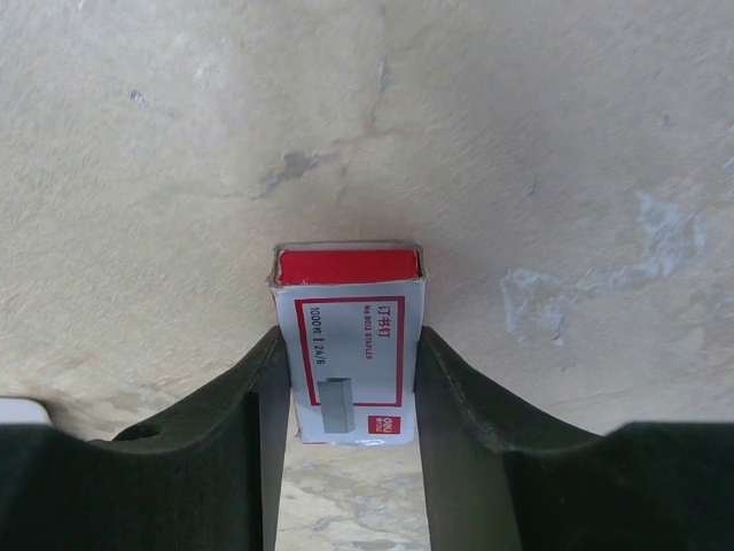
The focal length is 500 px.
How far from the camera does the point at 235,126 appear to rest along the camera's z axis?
0.362ft

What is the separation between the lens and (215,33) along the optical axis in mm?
98

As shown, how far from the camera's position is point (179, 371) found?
161mm

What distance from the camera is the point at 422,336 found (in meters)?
0.132

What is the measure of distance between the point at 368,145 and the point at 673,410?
155 mm

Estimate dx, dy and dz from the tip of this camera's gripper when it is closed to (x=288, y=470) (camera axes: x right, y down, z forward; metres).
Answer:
(-0.028, 0.062, 0.053)

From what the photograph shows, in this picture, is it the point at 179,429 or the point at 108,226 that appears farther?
the point at 108,226

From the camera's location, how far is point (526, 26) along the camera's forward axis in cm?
10.0

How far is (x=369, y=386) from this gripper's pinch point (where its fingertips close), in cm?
1.6

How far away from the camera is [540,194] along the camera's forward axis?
12.4 centimetres

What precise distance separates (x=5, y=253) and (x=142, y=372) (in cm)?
5.4

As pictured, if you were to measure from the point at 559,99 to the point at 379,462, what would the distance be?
0.491 feet

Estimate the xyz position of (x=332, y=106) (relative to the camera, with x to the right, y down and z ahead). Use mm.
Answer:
(-8, -37, 108)

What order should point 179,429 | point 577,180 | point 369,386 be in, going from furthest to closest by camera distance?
point 369,386 > point 577,180 > point 179,429

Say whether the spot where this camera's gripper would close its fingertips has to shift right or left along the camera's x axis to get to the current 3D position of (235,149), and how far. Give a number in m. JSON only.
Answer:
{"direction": "left", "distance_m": 0.026}

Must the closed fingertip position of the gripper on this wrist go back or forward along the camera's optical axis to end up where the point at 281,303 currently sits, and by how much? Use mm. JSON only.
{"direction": "back", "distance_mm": 26}

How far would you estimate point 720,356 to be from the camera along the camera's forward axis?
16.5 centimetres

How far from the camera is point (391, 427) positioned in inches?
6.11

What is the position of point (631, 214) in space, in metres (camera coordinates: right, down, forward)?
(0.068, -0.016, 0.129)

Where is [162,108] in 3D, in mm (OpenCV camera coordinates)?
(-44, -36, 107)

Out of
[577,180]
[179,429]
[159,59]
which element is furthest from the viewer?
[577,180]

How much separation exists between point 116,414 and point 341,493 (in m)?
0.099

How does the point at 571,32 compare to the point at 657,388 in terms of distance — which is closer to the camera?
the point at 571,32

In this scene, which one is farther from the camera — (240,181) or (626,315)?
(626,315)

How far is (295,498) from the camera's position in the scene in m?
0.217

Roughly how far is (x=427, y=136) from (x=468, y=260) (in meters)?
0.038

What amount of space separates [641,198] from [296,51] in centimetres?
9.1
